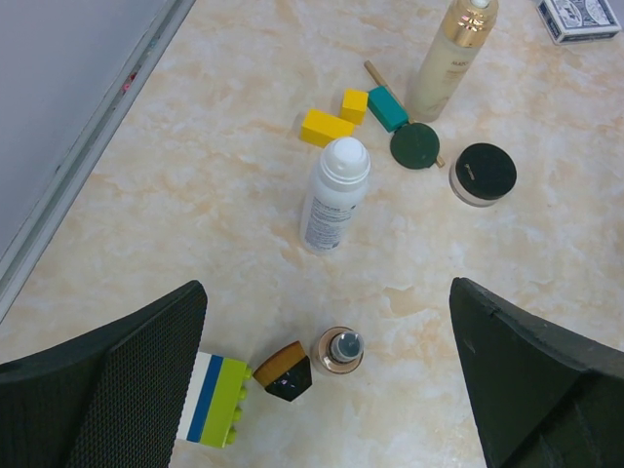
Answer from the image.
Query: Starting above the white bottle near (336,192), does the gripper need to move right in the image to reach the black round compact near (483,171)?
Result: Yes
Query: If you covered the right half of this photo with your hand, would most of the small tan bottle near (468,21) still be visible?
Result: No
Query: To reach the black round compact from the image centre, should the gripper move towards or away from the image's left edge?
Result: Away from
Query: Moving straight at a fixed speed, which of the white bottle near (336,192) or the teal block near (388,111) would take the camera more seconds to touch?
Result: The teal block
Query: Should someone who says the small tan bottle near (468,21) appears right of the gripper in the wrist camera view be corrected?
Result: No
